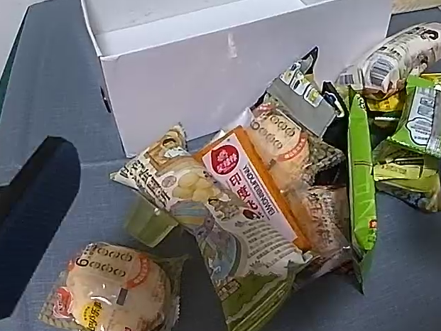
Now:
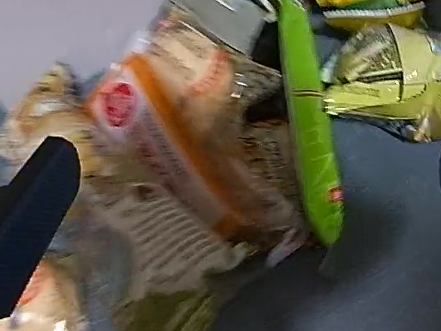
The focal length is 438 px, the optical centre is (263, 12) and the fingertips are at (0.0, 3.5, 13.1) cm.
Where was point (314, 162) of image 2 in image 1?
[361, 204]
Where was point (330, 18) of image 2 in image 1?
[377, 120]
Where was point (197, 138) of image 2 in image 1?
[281, 187]
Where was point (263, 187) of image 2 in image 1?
[321, 226]
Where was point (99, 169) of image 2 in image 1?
[217, 196]
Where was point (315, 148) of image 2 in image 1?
[363, 196]
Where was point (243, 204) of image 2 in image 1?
[309, 232]
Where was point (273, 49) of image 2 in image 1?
[339, 135]
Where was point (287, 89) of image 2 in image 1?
[349, 160]
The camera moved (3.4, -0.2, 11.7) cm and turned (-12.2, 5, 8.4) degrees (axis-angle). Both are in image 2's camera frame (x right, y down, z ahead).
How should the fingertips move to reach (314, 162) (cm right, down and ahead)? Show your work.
In image 1: (361, 204)
Lens distortion: too large to triangulate
Depth ≈ 16.9 cm
Right of the camera ≈ 2.1 cm
Down from the camera ≈ 6.0 cm
From the fingertips = (right, down, depth) − fingertips = (2.1, 6.0, 16.9) − (0.0, 3.5, 13.1) = (2.1, 2.5, 3.8) cm
Would closing now pinch that exact spot? no
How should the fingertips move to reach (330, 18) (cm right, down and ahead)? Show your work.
In image 1: (377, 120)
Lens distortion: too large to triangulate
Depth ≈ 28.4 cm
Right of the camera = (x − centre x) × depth ÷ focal length = (330 − 263) × 28.4 ÷ 438 = 4.3 cm
Down from the camera = (y − centre y) × depth ÷ focal length = (18 − 12) × 28.4 ÷ 438 = 0.4 cm
From the fingertips = (right, down, depth) − fingertips = (4.3, 0.4, 28.4) − (0.0, 3.5, 13.1) = (4.3, -3.1, 15.3) cm
Would closing now pinch that exact spot? no
